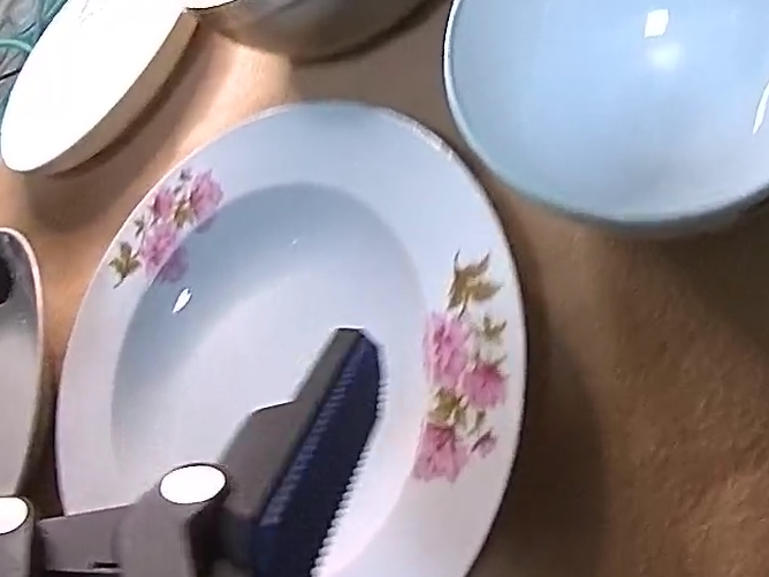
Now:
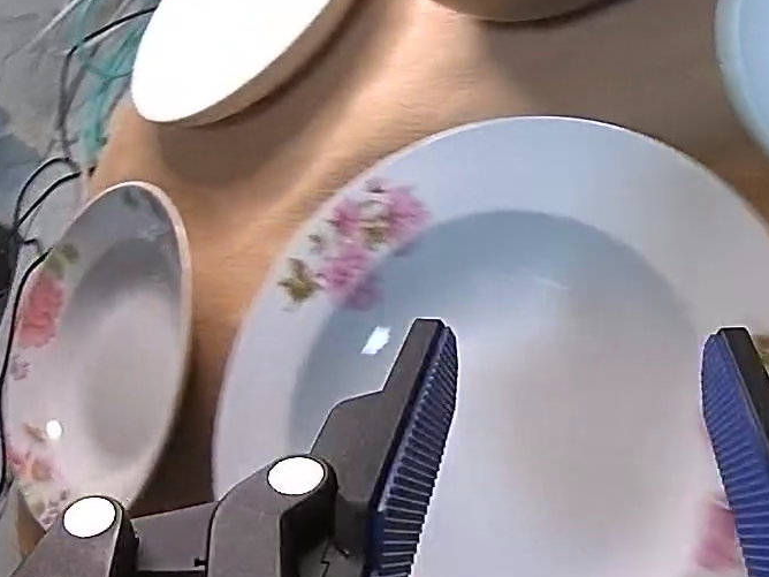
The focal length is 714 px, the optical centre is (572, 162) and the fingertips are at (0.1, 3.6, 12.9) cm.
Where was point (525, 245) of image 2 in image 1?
[299, 215]
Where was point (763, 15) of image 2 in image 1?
[484, 28]
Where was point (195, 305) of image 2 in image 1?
[49, 336]
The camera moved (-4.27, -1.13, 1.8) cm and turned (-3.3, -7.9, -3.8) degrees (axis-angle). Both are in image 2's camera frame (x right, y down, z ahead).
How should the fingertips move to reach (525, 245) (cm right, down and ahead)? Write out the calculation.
Same point in image 1: (299, 215)
Lens distortion: too large to triangulate
Estimated depth ≈ 22.2 cm
Right of the camera = (x - centre x) × depth / focal length = (525 - 572) × 22.2 / 714 = -1.5 cm
Down from the camera = (y - centre y) × depth / focal length = (245 - 162) × 22.2 / 714 = 2.6 cm
Offset = (right, down, depth) - fingertips = (-1.5, 2.6, 22.2) - (0.1, 3.6, 12.9) = (-1.6, -1.0, 9.3) cm
Between the fingers? no
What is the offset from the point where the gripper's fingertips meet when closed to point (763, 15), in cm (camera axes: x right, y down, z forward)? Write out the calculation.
Same point in image 1: (484, 28)
Lens distortion: small
With the camera's turn undone = (484, 28) rotated by (3.3, 7.9, 3.8) degrees = (593, -16)
Disparity in x = 593 - 763 = -170 px
Pixels from centre = 593 - 572 = 21 px
Depth = (focal length × move right - pixels from centre × move ahead) / disparity = (714 × (-4.27) - 21 × 1.8) / (-170) = (-3048.78 - 37.8) / (-170) = -3086.58 / (-170) = 18.2 cm
Right of the camera ≈ 5.1 cm
Down from the camera ≈ -3.9 cm
Offset = (right, down, depth) - fingertips = (5.1, -3.9, 18.2) - (0.1, 3.6, 12.9) = (5.0, -7.5, 5.3) cm
Between the fingers? no
